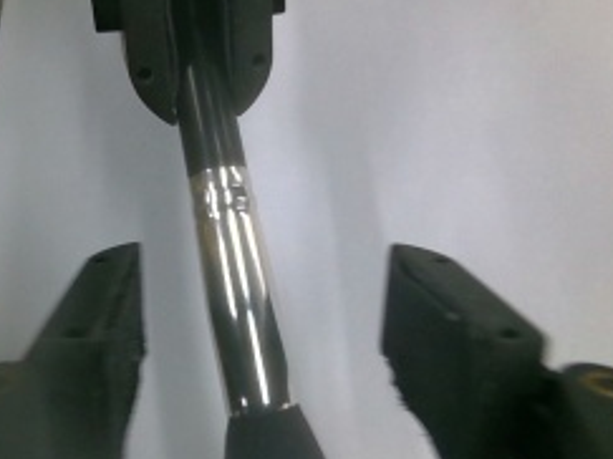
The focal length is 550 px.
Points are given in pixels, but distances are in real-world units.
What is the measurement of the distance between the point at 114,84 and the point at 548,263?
6.15 inches

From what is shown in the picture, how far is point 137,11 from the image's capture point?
0.332 ft

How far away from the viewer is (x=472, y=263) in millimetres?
183

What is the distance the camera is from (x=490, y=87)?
0.204 meters

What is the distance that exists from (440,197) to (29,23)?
161 mm

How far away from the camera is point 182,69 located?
111mm

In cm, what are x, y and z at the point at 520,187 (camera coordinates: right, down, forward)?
(6.9, -1.3, 19.3)

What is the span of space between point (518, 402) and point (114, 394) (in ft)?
0.174

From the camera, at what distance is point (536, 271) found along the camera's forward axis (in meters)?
0.184

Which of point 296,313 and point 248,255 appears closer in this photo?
point 248,255

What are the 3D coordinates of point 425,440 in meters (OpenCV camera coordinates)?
(0.034, 0.061, 0.164)

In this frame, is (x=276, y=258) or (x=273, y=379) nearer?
(x=273, y=379)

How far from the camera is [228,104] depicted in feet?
0.375

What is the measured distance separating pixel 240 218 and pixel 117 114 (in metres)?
0.103

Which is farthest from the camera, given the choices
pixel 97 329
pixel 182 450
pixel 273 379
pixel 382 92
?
pixel 382 92

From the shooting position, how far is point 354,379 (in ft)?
0.548

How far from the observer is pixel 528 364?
72 mm

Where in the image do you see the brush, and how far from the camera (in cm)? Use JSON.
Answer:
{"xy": [238, 303], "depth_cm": 10.2}
